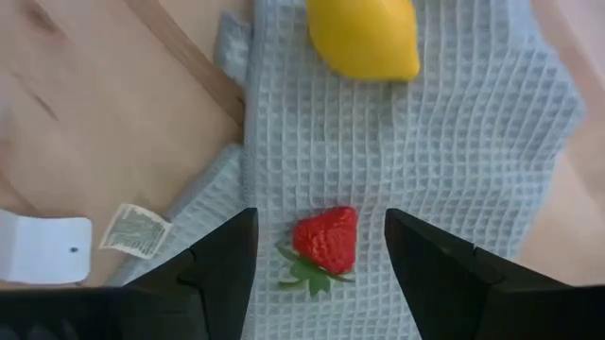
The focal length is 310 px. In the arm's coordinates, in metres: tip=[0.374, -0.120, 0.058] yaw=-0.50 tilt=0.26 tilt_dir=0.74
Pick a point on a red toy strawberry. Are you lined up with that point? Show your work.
Red toy strawberry: pixel (324, 237)
Where the gripper would land: (308, 189)
Error right in the image ≈ 0.008 m
Error up in the image ≈ -0.024 m
Image right, in the arm's axes = (cos(yaw), sin(yaw)) = (cos(-0.50), sin(-0.50)) = (0.878, -0.479)
Image up, in the arm's axes = (-sin(yaw), cos(yaw)) = (0.479, 0.878)
Move = error right × image right + error up × image up = 0.008 × (0.878, -0.479) + (-0.024) × (0.479, 0.878) = (-0.004, -0.025) m
Goal = tip + move = (0.374, -0.120) + (-0.004, -0.025) = (0.370, -0.145) m
Length of the move = √((-0.004)² + (-0.025)²) = 0.025 m
Lined up (within 0.02 m)? 0.025 ≥ 0.02, so no
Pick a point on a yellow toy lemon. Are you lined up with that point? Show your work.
Yellow toy lemon: pixel (362, 29)
Where the gripper would land: (308, 189)
Error right in the image ≈ 0.021 m
Error up in the image ≈ 0.079 m
Image right, in the arm's axes = (cos(yaw), sin(yaw)) = (cos(-0.50), sin(-0.50)) = (0.878, -0.479)
Image up, in the arm's axes = (-sin(yaw), cos(yaw)) = (0.479, 0.878)
Move = error right × image right + error up × image up = 0.021 × (0.878, -0.479) + 0.079 × (0.479, 0.878) = (0.056, 0.059) m
Goal = tip + move = (0.374, -0.120) + (0.056, 0.059) = (0.430, -0.061) m
Length of the move = √(0.056² + 0.059²) = 0.081 m
Lined up (within 0.02 m)? 0.081 ≥ 0.02, so no
